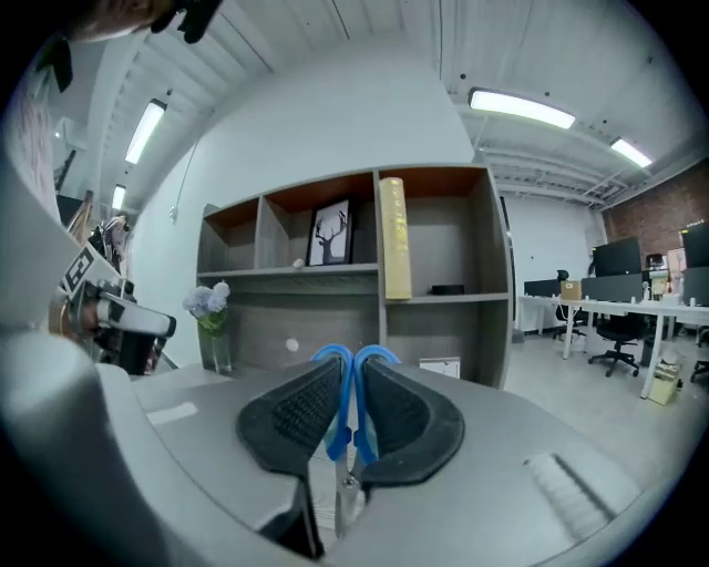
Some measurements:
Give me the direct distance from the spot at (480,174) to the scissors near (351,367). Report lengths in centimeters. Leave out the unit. 45.7
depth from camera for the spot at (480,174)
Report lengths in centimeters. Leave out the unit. 29.5
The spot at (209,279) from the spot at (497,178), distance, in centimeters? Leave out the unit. 390.8
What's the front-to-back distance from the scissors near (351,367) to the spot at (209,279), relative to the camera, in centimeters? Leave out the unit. 34.7
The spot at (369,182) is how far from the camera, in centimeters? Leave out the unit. 36.6
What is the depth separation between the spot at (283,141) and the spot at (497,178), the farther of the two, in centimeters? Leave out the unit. 157.3
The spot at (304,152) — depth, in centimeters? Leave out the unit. 56.1
